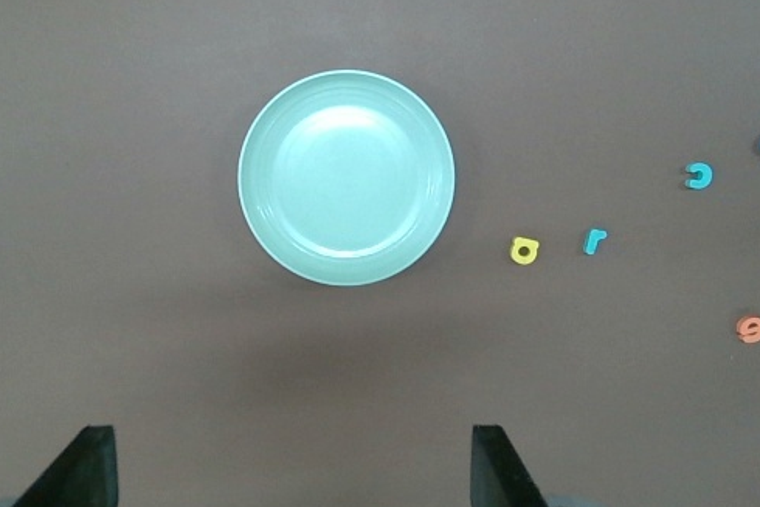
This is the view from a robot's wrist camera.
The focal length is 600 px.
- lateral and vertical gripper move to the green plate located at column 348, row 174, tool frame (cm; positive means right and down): +2.3, -6.1
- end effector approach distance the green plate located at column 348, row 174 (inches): 16.0
